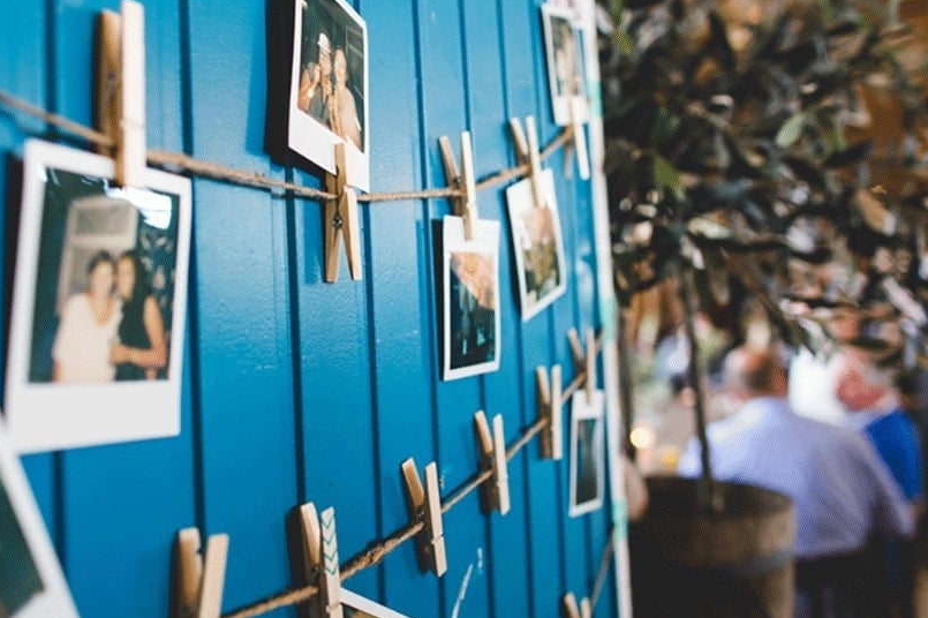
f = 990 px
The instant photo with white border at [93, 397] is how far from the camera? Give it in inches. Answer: 14 inches from the camera.
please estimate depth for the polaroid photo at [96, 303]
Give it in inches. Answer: Roughly 14 inches.
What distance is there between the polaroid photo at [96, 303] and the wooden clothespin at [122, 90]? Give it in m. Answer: It comes to 0.08 meters.
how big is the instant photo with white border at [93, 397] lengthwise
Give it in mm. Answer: Looks like 105 millimeters.
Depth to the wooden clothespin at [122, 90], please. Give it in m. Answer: Estimated at 0.38 meters.
